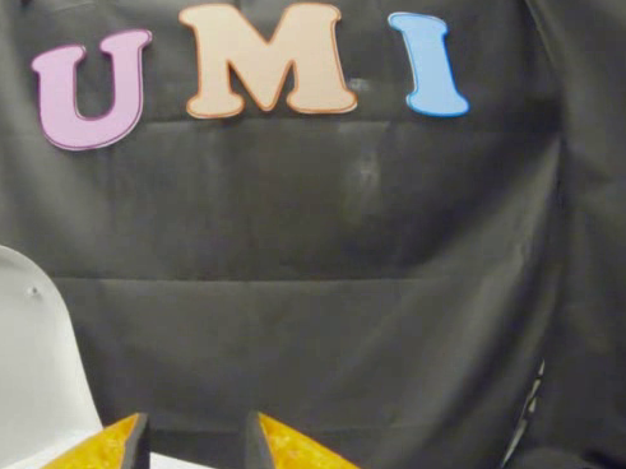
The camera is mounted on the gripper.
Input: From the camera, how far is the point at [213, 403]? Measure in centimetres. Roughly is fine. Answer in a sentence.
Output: From where the picture was taken, the point at [213, 403] is about 81 centimeters away.
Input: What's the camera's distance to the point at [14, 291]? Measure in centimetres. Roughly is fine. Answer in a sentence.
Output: Relative to the camera, the point at [14, 291] sits at a depth of 53 centimeters.
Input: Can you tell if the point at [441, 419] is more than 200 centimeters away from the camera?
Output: no
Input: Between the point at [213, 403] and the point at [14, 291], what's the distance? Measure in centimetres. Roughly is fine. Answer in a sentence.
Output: The estimated distance from the point at [14, 291] to the point at [213, 403] is 50 centimeters.
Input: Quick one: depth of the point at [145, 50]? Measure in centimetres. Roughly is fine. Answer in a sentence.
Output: The point at [145, 50] lies at roughly 78 centimeters from the camera.
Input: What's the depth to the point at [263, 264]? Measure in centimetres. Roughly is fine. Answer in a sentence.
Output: Judging by eye, the point at [263, 264] is 84 centimeters from the camera.
